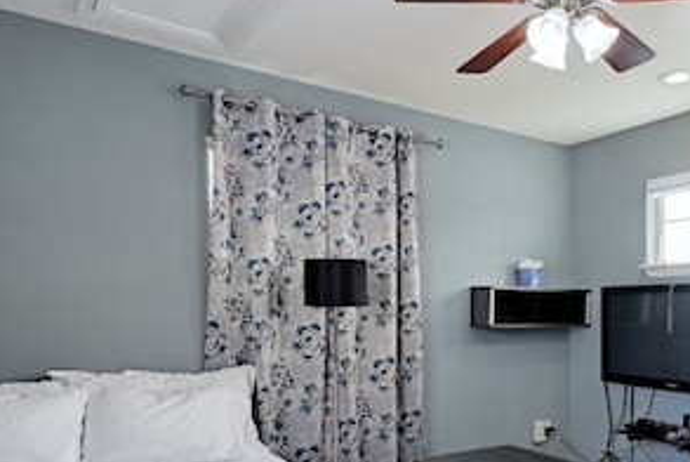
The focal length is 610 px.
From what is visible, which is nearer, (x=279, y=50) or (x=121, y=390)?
(x=121, y=390)

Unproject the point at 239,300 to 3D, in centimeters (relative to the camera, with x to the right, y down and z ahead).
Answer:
(-53, 38, 318)

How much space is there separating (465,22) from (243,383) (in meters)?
1.89

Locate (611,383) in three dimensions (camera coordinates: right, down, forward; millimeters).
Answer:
(1860, 1062, 3922)

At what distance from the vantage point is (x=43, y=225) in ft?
9.39

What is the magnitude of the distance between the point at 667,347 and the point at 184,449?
2.89m

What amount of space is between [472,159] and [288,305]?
5.46ft

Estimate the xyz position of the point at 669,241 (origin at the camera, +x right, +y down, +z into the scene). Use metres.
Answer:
(2.17, 0.08, 3.82)

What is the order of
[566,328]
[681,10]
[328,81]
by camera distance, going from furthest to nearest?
[566,328], [328,81], [681,10]

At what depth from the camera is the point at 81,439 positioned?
2400 mm

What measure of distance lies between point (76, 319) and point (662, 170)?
11.6ft

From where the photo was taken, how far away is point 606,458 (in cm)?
388

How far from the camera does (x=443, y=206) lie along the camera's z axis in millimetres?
3942

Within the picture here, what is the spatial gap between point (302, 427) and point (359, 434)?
1.19 ft

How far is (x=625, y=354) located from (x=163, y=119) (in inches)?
123

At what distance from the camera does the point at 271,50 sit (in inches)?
123

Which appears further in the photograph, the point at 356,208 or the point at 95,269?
the point at 356,208

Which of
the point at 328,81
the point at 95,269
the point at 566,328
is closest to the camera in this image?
the point at 95,269

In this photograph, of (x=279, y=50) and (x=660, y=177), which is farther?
(x=660, y=177)

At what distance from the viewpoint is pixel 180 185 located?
124 inches

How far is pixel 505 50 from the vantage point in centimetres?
226

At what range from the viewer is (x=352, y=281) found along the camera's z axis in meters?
3.03

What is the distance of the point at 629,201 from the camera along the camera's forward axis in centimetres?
403
